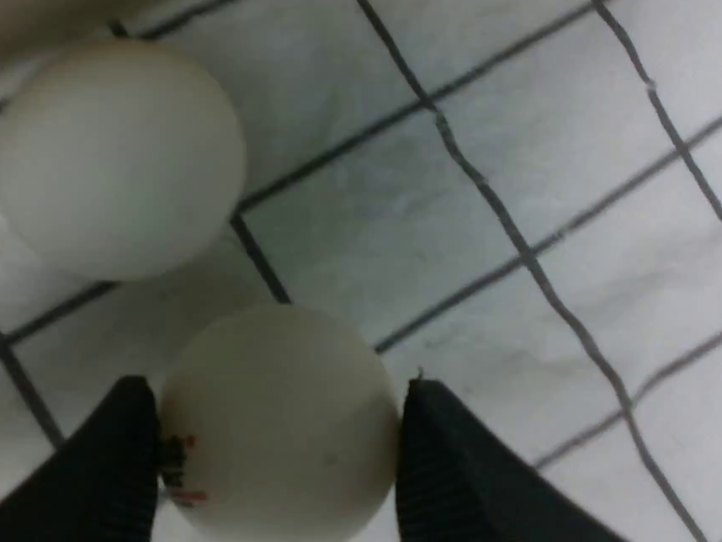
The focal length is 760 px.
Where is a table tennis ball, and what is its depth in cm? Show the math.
Pixel: (277, 404)
Edges: (161, 423), (398, 423)
Size in the image = 398 - 161 = 237 px
True size ≈ 3.5 cm
Distance from the camera = focal length × true size / size in the image = 760 × 3.5 / 237 = 11.2 cm
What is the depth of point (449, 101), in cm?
15.7
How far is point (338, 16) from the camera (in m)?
0.154
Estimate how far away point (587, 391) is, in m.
0.154
